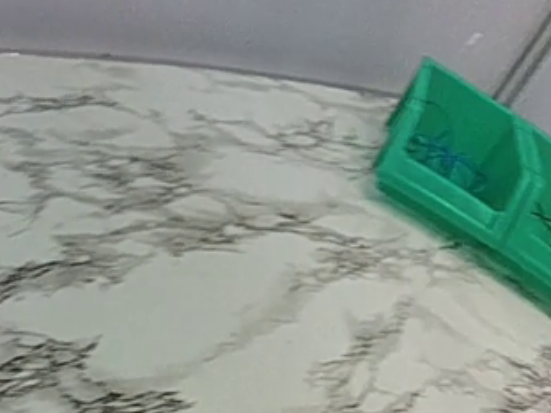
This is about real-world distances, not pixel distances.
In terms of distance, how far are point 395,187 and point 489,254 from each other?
11.3cm

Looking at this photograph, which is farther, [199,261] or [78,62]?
[78,62]

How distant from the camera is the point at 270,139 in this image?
49.5 centimetres

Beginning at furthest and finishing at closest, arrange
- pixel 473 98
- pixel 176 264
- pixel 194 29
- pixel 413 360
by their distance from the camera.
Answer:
pixel 473 98
pixel 194 29
pixel 413 360
pixel 176 264

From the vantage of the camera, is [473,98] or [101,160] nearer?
[101,160]

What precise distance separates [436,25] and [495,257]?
304 mm

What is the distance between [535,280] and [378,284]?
0.175m

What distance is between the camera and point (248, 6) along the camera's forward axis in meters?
0.551

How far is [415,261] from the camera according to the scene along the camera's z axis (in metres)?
0.456

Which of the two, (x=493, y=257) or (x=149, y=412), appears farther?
(x=493, y=257)

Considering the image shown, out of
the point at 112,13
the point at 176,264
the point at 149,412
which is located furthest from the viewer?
the point at 112,13

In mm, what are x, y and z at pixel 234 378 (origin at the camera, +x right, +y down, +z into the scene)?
(-21, 90, 304)

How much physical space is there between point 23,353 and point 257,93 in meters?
0.350

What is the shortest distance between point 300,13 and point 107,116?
24.8 cm

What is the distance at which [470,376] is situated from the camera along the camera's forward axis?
386mm

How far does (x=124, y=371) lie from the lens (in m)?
0.280

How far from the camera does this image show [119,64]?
1.602ft

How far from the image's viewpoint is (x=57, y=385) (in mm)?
258

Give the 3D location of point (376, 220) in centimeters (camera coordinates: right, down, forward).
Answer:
(8.0, 1.0, 47.2)

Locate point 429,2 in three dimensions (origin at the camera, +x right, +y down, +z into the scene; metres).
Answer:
(0.177, -0.232, 0.643)

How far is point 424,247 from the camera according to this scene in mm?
476

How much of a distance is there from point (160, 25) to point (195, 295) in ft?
0.963

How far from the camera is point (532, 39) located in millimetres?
750
